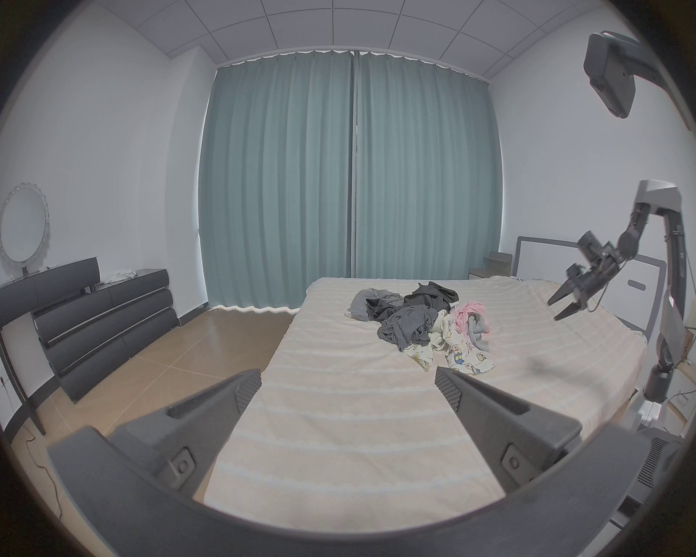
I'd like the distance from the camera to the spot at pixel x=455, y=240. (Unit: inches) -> Roughly 69 in.
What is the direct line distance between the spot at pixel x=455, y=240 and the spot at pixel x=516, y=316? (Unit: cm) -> They're about 119 cm apart.
